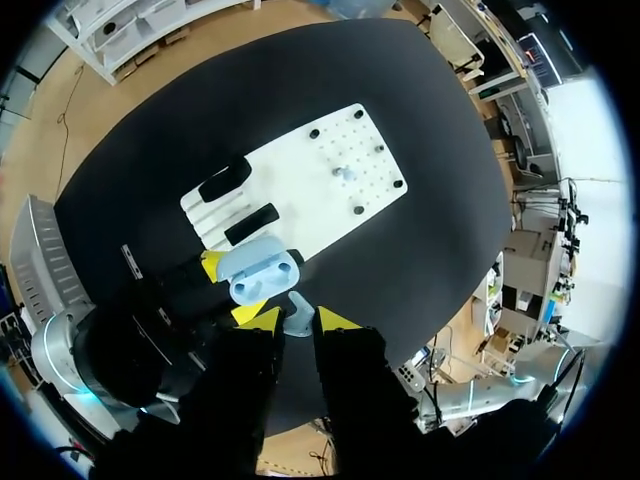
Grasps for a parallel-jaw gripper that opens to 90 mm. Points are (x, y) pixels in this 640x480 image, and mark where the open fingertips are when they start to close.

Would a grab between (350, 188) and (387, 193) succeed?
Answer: No

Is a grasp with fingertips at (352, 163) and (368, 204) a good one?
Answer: No

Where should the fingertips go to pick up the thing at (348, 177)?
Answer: [[335, 154], [349, 196]]

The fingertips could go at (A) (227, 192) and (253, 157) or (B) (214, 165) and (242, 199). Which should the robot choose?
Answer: B

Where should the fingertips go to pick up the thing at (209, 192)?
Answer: [[217, 166], [237, 199]]

